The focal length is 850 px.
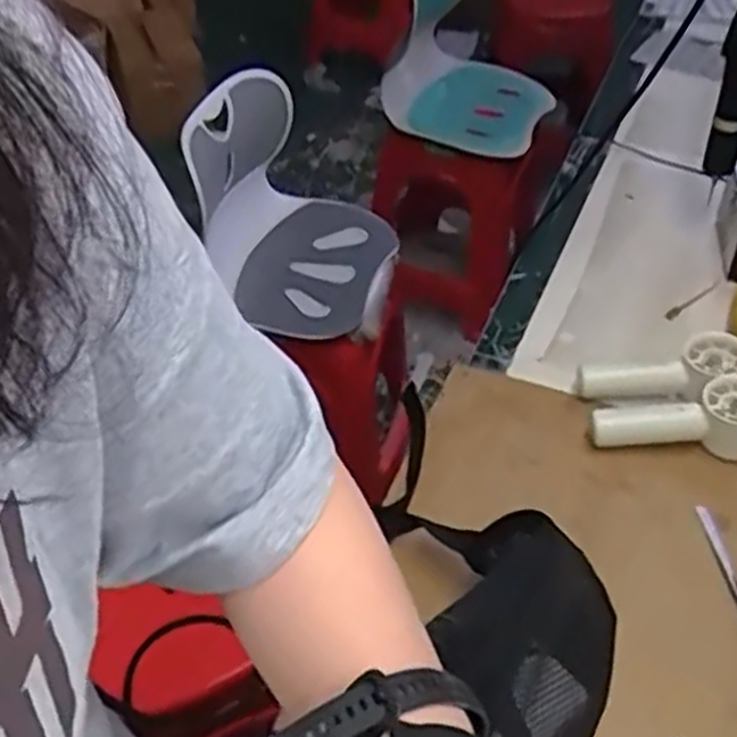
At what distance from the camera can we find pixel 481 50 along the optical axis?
8.409 feet

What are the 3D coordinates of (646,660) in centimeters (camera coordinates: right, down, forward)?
(19.4, 20.4, 60.2)

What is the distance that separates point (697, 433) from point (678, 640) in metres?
0.188

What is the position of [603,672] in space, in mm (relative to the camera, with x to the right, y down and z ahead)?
(158, 204, 580)

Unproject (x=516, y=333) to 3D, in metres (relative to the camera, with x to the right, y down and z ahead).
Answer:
(0.149, -0.035, 0.856)

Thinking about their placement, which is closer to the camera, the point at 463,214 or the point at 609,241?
the point at 609,241

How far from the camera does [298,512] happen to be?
33.9cm

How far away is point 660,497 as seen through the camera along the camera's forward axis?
0.693m

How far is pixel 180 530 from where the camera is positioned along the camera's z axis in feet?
1.087

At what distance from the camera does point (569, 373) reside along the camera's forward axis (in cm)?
80.2

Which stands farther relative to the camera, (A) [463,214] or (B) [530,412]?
(A) [463,214]

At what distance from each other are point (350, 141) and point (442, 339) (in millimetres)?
820

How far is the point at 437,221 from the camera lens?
2069 millimetres

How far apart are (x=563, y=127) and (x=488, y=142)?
0.467 metres

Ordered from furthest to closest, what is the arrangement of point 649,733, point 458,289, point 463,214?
point 463,214, point 458,289, point 649,733

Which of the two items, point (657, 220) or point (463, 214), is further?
point (463, 214)

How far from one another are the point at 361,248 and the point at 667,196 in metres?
0.484

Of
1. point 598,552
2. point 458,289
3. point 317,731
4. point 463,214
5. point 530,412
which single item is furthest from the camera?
point 463,214

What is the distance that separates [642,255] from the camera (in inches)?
38.54

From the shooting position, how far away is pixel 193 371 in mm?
292

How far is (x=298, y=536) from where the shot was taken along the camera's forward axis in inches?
13.28

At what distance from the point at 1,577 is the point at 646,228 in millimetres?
920

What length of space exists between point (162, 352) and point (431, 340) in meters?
1.553
